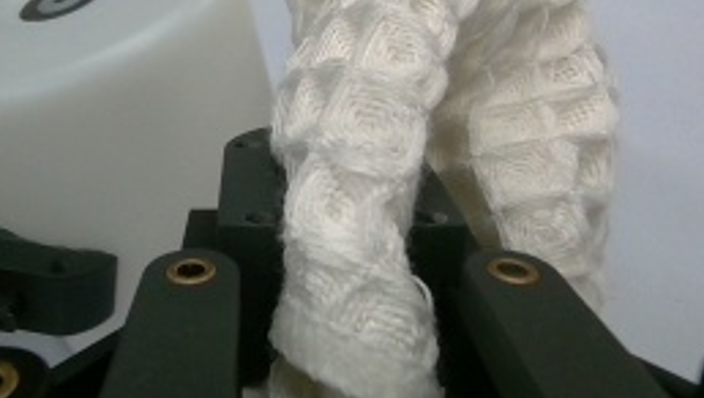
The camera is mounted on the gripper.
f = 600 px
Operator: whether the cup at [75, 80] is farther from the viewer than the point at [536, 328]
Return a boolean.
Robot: True
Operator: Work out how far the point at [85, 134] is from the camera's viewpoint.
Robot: 110 mm.
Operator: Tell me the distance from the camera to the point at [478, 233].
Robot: 109 mm.
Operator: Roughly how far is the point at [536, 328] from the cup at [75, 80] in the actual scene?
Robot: 87 mm.
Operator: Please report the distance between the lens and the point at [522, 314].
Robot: 69 mm.
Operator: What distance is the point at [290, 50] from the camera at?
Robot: 321 mm.
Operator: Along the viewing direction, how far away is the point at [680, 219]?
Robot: 211 mm.
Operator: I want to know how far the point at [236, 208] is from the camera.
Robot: 80 mm.
